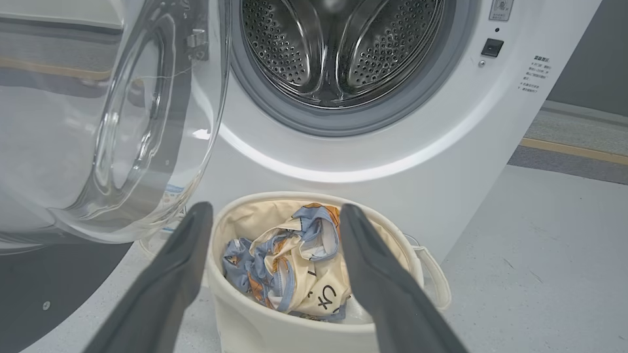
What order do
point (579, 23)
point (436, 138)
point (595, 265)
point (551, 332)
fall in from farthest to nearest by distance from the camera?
point (595, 265)
point (551, 332)
point (436, 138)
point (579, 23)

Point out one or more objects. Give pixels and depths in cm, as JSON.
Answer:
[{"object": "washing machine", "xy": [458, 145], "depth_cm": 50.2}, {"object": "cream basket", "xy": [274, 348], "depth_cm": 43.2}]

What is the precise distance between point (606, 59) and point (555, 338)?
4.016ft

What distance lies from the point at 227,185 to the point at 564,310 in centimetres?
75.9

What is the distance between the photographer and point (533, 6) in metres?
0.395

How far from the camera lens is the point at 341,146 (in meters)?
0.538

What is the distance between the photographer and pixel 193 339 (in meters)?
0.531

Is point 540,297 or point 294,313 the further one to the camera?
point 540,297

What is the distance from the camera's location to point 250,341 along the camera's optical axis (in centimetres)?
43.9

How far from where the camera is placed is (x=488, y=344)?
61.9cm

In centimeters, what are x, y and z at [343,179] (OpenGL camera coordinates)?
(4.8, -0.6, -55.7)

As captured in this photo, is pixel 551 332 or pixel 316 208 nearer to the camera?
pixel 316 208

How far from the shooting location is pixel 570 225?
95.3cm

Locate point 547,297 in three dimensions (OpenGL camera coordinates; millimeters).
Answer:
(515, -267, -734)

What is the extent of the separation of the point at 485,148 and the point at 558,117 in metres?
1.047

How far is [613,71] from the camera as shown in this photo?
1.331 m

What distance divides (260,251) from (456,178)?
33.6 centimetres

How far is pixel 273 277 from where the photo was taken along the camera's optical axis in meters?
0.459
